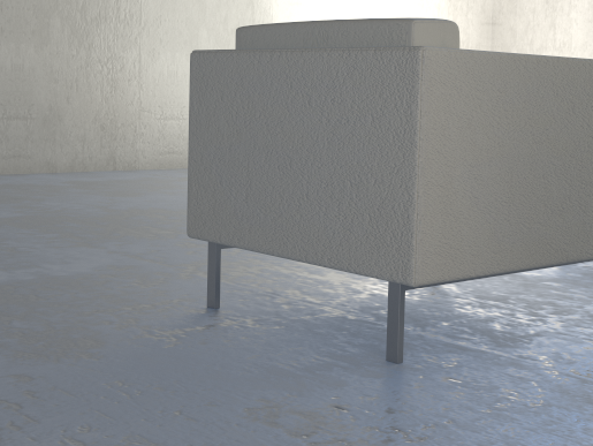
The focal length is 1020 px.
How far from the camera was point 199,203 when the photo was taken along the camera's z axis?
237cm

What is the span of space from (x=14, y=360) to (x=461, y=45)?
6.54 meters

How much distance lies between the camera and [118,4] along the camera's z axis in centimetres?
603

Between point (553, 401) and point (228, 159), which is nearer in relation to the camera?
point (553, 401)

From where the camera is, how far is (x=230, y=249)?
3.26 m

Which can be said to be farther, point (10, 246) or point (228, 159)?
point (10, 246)

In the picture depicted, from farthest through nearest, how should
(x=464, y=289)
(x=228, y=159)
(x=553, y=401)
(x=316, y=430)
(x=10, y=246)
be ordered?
(x=10, y=246) → (x=464, y=289) → (x=228, y=159) → (x=553, y=401) → (x=316, y=430)

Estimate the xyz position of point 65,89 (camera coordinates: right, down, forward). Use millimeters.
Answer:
(-1319, -765, 5884)

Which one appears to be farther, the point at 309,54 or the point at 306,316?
the point at 306,316

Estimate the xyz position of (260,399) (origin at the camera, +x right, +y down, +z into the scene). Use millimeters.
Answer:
(-57, 288, 1704)

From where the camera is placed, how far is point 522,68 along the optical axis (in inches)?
78.3

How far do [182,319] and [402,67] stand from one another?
0.79 m

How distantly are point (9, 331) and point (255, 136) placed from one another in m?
0.64

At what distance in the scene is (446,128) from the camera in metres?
1.87

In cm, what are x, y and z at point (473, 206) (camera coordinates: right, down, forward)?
(34, -3, 194)

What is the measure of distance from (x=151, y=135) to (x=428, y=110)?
4.60m

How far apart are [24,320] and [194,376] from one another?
1.87 ft

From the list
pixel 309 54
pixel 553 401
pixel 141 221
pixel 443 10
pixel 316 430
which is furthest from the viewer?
pixel 443 10

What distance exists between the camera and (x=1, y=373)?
1.83 m

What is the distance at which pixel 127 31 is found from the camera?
240 inches

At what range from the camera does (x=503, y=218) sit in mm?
2001

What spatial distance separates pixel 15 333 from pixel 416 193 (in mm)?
877

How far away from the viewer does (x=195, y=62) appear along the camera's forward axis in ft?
7.73
